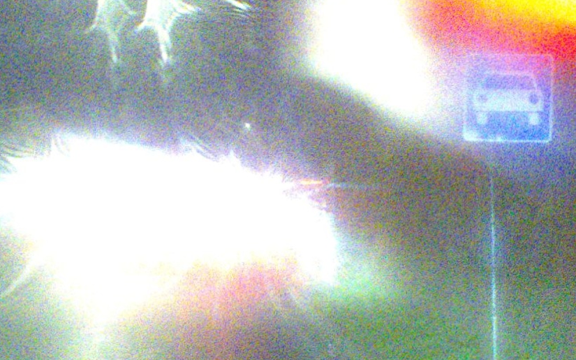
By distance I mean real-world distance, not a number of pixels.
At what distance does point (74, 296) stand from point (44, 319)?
48.3 inches

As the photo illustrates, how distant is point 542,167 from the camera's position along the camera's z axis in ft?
53.7

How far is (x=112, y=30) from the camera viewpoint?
77.0m

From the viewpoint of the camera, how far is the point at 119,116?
3038 inches

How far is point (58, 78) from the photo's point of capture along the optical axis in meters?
76.9

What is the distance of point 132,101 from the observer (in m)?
77.2

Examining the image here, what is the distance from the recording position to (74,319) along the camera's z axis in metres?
77.0

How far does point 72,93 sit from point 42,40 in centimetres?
193

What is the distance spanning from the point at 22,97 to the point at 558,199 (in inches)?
2421

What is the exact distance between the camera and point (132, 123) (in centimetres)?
7725

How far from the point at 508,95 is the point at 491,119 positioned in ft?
0.65

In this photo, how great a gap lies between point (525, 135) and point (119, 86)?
201 feet

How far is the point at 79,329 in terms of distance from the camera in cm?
7697

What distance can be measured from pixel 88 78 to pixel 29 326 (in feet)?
26.8

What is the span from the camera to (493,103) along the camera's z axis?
16.4 metres

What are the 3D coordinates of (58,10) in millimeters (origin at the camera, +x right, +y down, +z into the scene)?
(-7390, -5403, 76810)

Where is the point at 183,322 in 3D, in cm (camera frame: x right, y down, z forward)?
(-335, 455, 7704)

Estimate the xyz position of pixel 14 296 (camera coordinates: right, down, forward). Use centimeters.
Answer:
(-880, 372, 7669)
